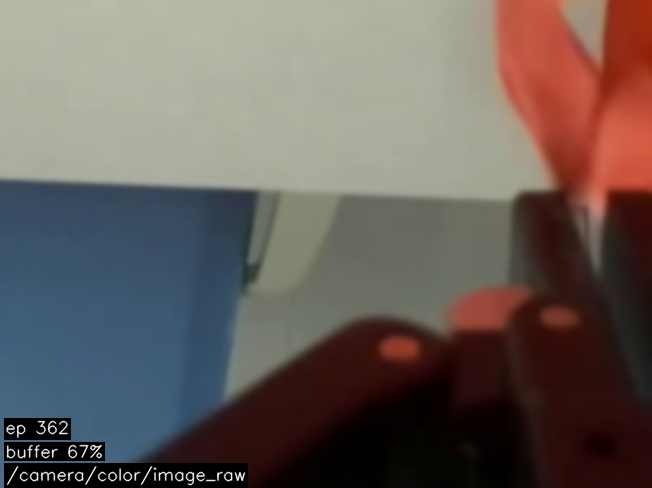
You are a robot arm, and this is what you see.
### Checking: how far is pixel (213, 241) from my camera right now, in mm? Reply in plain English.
874 millimeters or so.

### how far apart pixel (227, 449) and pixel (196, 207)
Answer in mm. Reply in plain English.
They're about 765 millimeters apart.

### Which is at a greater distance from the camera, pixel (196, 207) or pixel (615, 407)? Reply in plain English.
Looks like pixel (196, 207).

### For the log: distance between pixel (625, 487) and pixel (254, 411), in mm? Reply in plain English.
About 36 millimeters apart.

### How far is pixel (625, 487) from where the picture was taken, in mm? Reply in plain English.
About 94 millimeters from the camera.

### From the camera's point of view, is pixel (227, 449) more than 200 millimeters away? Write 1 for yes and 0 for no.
0

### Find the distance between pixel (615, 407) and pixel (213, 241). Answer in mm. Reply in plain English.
My estimate is 778 millimeters.

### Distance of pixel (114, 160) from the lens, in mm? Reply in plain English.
Approximately 631 millimeters.

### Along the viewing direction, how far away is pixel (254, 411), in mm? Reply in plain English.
Close to 112 millimeters.

